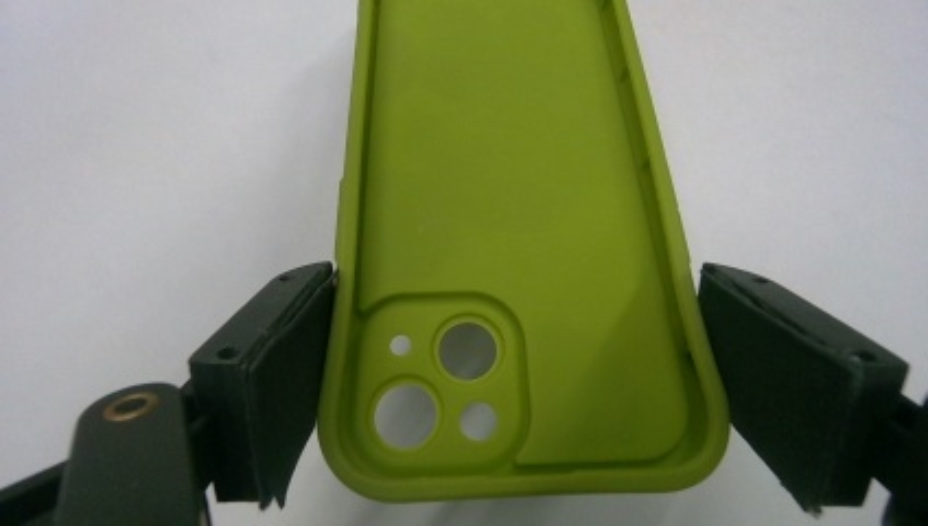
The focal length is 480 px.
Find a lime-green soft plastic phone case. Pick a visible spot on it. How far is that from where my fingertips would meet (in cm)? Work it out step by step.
Where the fingertips would meet: at (507, 290), depth ~ 11.2 cm
Lime-green soft plastic phone case: at (524, 378), depth ~ 8.6 cm
Forward = object depth - fingertip depth = 8.6 - 11.2 = -2.6 cm
Right of the fingertips ~ 0.1 cm
Down from the fingertips ~ 1.4 cm
Distance = sqrt(forward**2 + right**2 + down**2) = sqrt((-2.6)**2 + 0.1**2 + 1.4**2) = 3.0 cm
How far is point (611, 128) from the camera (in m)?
0.11
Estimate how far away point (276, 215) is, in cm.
15.8
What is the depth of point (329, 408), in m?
0.08
